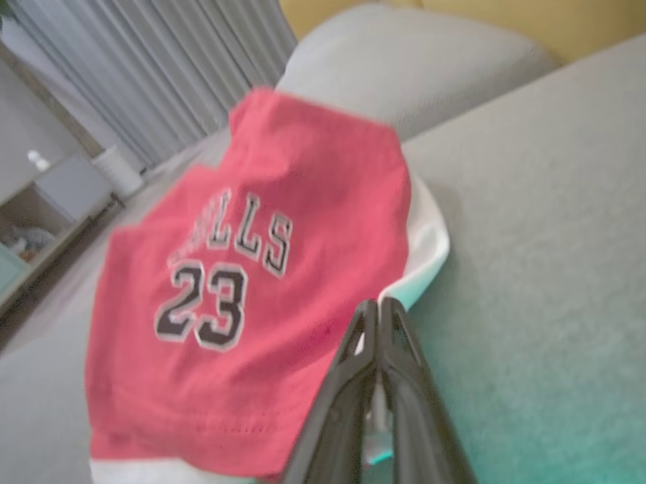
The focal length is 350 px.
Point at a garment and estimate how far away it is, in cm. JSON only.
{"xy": [294, 231], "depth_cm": 14.3}
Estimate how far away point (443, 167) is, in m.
0.234
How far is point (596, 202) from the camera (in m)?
0.154
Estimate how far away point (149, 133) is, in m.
3.126
